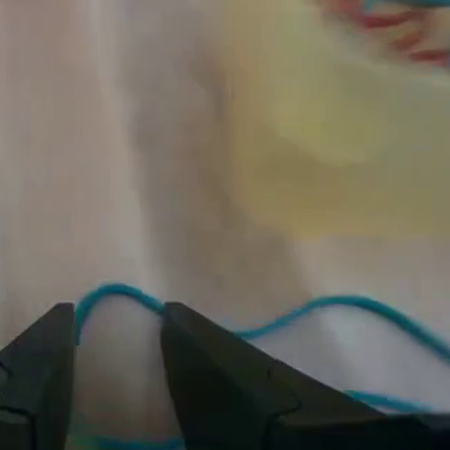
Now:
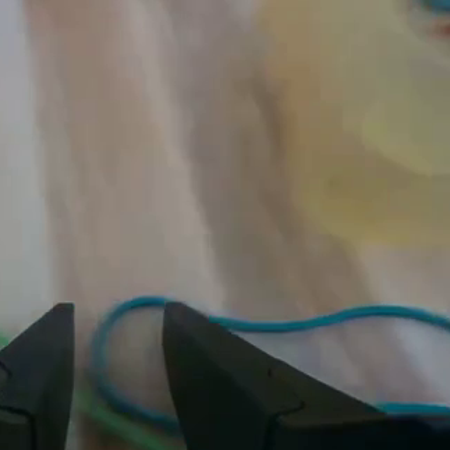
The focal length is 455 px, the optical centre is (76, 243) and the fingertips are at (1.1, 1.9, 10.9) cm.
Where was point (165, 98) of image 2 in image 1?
[114, 84]
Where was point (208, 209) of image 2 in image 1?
[149, 198]
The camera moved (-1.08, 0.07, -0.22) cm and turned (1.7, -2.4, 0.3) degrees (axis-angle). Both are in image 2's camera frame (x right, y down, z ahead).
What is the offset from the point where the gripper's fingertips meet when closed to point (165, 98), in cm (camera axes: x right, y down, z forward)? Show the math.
Match in image 1: (114, 84)
Lens distortion: small
Without the rotation = (114, 84) rotated by (-1.7, 2.4, -0.3) degrees = (132, 98)
Parallax in x = 132 - 165 = -33 px
Pixels from centre = 132 - 76 = 56 px
Depth = (focal length * move right - pixels from centre * move ahead) / parallax = (455 * (-1.08) - 56 * (-0.22)) / (-33) = (-491.4 - (-12.32)) / (-33) = -479.08 / (-33) = 14.5 cm
Right of the camera = (x - centre x) * depth / focal length = (165 - 76) * 14.5 / 455 = 2.8 cm
Down from the camera = (y - centre y) * depth / focal length = (98 - 243) * 14.5 / 455 = -4.6 cm
From the fingertips = (right, down, depth) - fingertips = (2.8, -4.6, 14.5) - (1.1, 1.9, 10.9) = (1.7, -6.5, 3.6) cm
Between the fingers? no
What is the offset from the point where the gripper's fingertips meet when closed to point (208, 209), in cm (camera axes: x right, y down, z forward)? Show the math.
Match in image 1: (149, 198)
Lens distortion: small
Without the rotation = (149, 198) rotated by (-1.7, 2.4, -0.3) degrees = (168, 211)
Parallax in x = 168 - 208 = -40 px
Pixels from centre = 168 - 76 = 92 px
Depth = (focal length * move right - pixels from centre * move ahead) / parallax = (455 * (-1.08) - 92 * (-0.22)) / (-40) = (-491.4 - (-20.24)) / (-40) = -471.16 / (-40) = 11.8 cm
Right of the camera = (x - centre x) * depth / focal length = (208 - 76) * 11.8 / 455 = 3.4 cm
Down from the camera = (y - centre y) * depth / focal length = (209 - 243) * 11.8 / 455 = -0.9 cm
From the fingertips = (right, down, depth) - fingertips = (3.4, -0.9, 11.8) - (1.1, 1.9, 10.9) = (2.3, -2.8, 0.9) cm
Between the fingers? no
